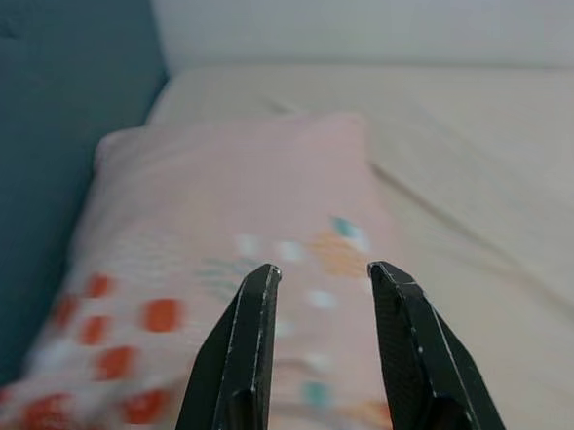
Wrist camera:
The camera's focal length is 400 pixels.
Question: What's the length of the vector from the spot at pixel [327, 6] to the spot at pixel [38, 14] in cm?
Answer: 55.1cm

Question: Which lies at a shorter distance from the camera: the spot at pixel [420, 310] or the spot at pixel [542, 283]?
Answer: the spot at pixel [420, 310]

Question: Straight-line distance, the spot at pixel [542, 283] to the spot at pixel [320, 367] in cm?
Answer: 35.2cm

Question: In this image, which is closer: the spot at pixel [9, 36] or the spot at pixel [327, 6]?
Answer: the spot at pixel [9, 36]

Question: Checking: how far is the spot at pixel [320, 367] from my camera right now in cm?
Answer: 27.1cm

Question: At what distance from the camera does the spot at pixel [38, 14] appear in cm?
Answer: 41.5cm

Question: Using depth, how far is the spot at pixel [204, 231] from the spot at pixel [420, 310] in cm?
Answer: 29.0cm

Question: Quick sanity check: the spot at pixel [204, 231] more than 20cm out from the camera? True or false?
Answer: true

